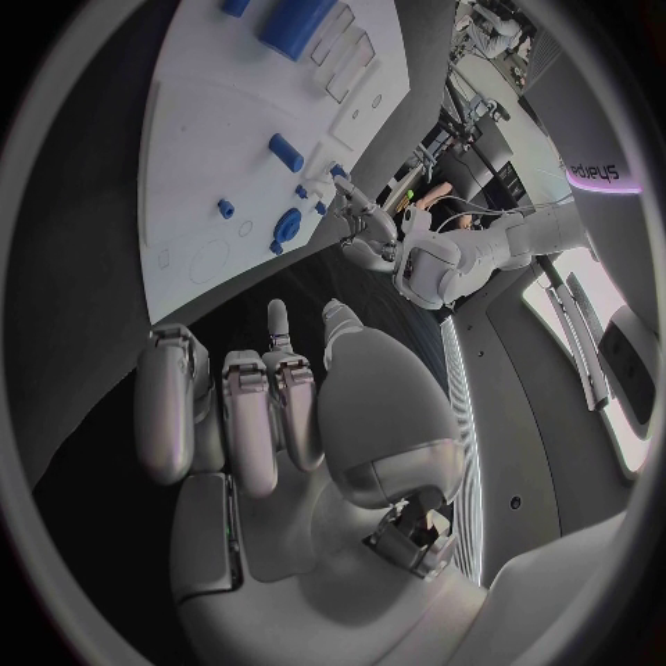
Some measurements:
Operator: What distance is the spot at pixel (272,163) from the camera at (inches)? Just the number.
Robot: 6.5
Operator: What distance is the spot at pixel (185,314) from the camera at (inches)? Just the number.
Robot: 9.3
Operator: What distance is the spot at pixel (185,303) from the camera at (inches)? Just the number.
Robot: 8.4
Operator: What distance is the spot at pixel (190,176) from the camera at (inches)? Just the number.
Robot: 4.0
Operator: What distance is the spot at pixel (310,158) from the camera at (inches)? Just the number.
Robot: 8.8
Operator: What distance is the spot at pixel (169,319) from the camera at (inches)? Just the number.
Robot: 8.1
